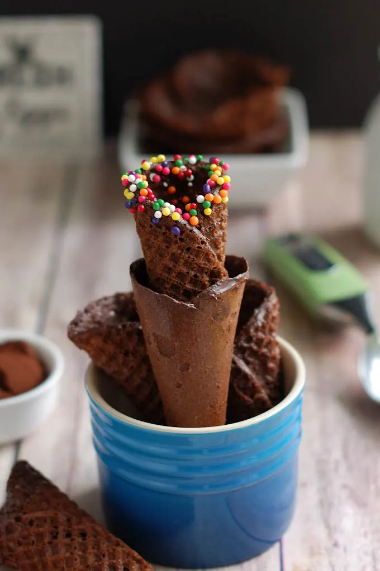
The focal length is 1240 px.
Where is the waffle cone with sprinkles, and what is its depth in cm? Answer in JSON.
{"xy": [181, 221], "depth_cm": 48.4}
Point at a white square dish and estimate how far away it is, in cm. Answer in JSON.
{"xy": [246, 166], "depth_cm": 86.3}
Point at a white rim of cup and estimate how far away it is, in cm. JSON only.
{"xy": [207, 430], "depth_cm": 51.1}
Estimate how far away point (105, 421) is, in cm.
53.3
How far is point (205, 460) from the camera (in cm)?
51.8
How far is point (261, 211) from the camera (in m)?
0.901
